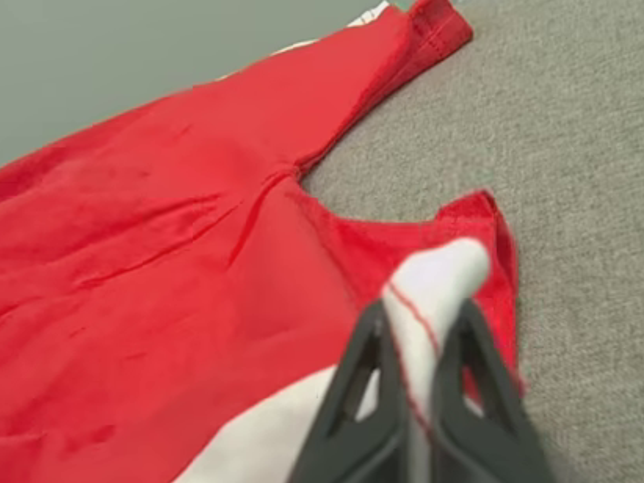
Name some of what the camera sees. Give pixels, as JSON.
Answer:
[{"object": "garment", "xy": [49, 353]}]

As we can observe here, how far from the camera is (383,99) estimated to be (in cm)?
27.9

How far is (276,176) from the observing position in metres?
0.249

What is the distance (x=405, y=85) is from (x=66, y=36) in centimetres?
45.5

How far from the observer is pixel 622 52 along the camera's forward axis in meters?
0.229

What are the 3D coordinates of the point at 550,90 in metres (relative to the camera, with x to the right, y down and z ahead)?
(0.070, -0.046, 0.231)

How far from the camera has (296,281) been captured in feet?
0.642

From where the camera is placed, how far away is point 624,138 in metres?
0.198

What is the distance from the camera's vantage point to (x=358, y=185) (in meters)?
0.243

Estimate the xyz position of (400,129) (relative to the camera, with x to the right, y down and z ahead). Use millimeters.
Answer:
(27, -37, 257)

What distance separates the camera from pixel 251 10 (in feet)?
2.041

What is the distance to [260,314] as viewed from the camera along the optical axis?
0.200 meters
